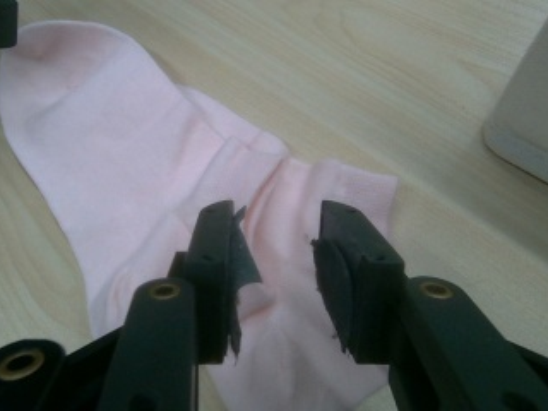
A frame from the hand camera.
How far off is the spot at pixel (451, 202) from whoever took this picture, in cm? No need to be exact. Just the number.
15
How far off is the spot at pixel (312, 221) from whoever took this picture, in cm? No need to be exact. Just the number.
15
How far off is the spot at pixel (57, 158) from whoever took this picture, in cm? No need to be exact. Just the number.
17
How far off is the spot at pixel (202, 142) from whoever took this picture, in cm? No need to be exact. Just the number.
17
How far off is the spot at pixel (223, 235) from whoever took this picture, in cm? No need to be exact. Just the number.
8
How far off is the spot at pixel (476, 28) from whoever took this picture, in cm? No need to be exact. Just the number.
19
